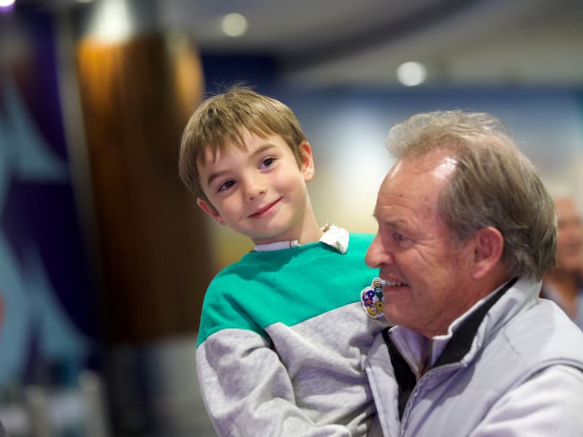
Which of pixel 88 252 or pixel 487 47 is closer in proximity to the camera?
pixel 487 47

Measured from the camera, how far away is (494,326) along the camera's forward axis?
1334 mm

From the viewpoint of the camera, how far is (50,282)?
6130 mm

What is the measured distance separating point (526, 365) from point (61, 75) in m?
5.79

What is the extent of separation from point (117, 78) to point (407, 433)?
5220 millimetres

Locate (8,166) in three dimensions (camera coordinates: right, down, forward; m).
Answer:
(-2.16, -0.40, 5.95)

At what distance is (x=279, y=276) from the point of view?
1.43 metres

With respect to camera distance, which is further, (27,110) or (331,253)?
(27,110)

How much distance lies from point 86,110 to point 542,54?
350 cm

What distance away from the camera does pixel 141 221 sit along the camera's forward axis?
6.06 meters

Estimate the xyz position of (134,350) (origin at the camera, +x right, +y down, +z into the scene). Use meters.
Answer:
(-1.25, 1.06, 6.25)

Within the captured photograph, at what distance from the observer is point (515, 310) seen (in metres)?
1.33

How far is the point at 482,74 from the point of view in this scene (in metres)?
5.13

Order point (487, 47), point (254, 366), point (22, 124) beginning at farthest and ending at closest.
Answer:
point (22, 124) > point (487, 47) > point (254, 366)

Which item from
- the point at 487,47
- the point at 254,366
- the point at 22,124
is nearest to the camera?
the point at 254,366

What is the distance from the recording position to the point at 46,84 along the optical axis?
6.29 metres

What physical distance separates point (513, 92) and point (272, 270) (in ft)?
12.9

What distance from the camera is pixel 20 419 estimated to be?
481 centimetres

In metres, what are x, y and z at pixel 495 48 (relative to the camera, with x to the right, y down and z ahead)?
(1.33, -1.11, 5.10)

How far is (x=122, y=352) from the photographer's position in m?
6.31

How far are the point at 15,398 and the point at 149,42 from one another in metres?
2.79

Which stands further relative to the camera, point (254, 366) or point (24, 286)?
point (24, 286)

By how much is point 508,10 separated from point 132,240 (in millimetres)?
3248
